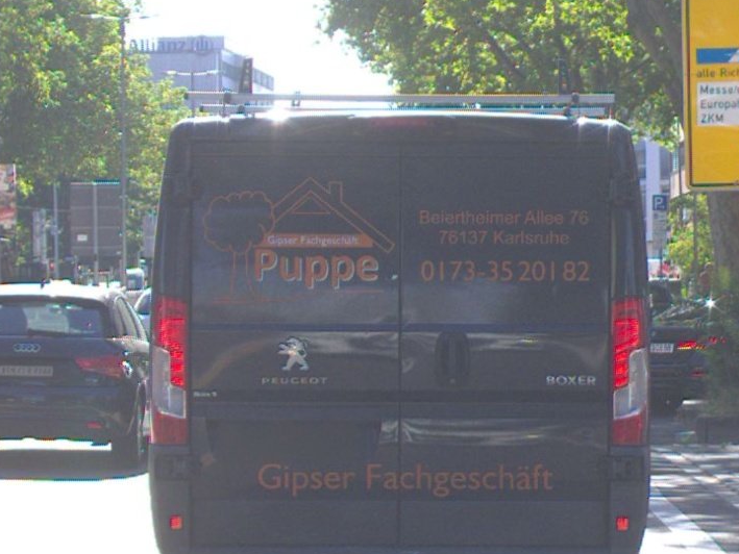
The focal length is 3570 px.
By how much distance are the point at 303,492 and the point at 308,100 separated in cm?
157

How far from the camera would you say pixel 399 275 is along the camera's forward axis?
13932 millimetres

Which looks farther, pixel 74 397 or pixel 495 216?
pixel 74 397

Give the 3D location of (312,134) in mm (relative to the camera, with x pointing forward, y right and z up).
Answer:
(13898, -221, 548)

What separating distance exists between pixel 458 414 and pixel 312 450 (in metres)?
0.58

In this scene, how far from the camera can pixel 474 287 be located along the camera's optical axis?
13909mm

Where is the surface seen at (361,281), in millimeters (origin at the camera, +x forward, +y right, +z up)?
(13907, -34, -19)

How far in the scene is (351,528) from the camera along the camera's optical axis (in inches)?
550

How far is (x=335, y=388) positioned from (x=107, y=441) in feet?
45.7

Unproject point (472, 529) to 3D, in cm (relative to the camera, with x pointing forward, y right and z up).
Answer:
(1395, 40, -98)

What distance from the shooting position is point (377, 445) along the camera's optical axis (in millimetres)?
13986

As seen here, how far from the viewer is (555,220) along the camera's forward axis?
13890mm

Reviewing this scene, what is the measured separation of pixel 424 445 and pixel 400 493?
0.21 meters

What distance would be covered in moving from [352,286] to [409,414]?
1.78 ft

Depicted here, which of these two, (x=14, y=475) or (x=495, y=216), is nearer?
(x=495, y=216)

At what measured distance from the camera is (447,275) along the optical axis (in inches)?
547

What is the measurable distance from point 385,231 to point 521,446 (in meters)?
0.98

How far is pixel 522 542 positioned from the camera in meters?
13.9

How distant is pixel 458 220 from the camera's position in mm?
13920

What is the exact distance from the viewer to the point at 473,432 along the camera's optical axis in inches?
548
